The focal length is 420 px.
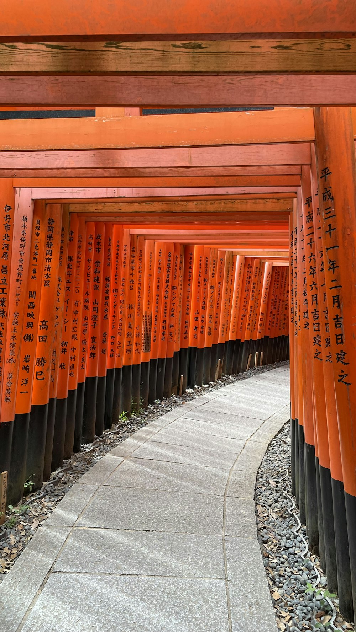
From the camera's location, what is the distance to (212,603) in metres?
2.79

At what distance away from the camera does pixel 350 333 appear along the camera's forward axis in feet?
8.47

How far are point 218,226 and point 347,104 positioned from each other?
4436mm

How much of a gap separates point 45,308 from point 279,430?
4.46 meters

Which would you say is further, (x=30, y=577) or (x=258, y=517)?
(x=258, y=517)

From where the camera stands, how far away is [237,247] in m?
9.45

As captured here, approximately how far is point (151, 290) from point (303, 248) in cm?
461

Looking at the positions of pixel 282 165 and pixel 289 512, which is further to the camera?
pixel 289 512

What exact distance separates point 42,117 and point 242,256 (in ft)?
28.4

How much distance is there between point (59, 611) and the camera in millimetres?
2656

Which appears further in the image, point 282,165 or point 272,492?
point 272,492

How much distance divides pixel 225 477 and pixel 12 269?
338cm

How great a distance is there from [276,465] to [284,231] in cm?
365

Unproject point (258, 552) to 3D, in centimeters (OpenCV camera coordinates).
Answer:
(65, 192, 341)

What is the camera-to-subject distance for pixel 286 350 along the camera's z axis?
17.6 metres

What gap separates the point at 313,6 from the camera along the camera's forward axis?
155 cm

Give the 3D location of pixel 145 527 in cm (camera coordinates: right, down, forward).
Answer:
(-30, 190, 377)

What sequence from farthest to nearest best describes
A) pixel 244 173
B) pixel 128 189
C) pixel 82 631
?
pixel 128 189
pixel 244 173
pixel 82 631

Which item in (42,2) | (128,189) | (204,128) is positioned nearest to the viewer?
(42,2)

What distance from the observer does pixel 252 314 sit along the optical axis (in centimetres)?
1358

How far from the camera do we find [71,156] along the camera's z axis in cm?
345

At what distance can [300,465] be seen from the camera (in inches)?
172

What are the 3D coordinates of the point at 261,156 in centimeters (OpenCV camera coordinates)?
(65, -124, 325)
